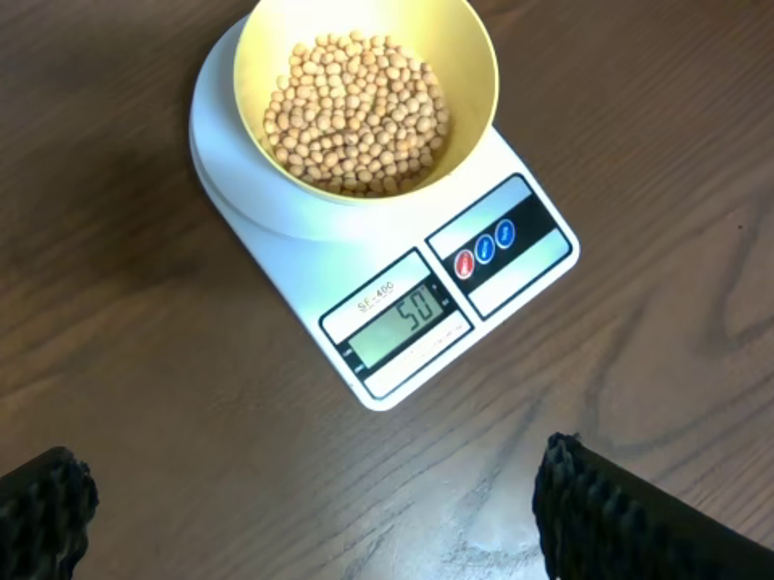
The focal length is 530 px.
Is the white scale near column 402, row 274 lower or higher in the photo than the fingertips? Higher
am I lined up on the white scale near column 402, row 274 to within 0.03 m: No
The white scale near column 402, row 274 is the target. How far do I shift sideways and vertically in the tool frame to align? Right 0.047 m and down 0.045 m
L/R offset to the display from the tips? Right 0.049 m
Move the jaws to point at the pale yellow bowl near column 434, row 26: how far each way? Right 0.059 m and up 0.076 m
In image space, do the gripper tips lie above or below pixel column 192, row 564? Above
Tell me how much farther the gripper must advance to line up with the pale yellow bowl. 0.217 m
